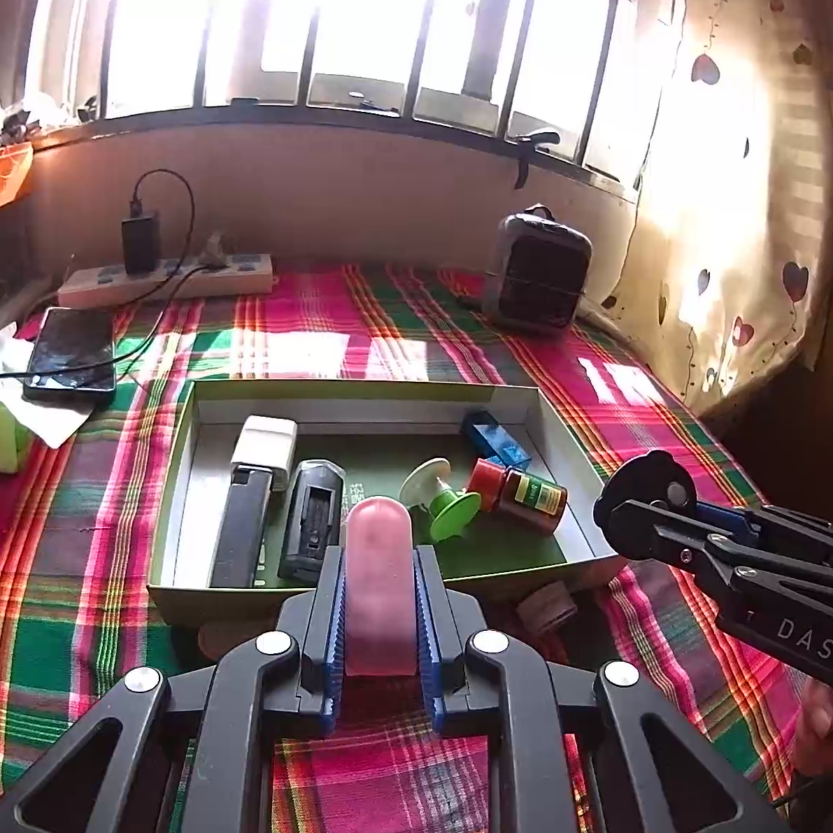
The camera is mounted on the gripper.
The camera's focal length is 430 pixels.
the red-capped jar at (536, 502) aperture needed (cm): 2.5
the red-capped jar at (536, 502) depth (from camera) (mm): 224
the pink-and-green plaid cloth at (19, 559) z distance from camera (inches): 6.8
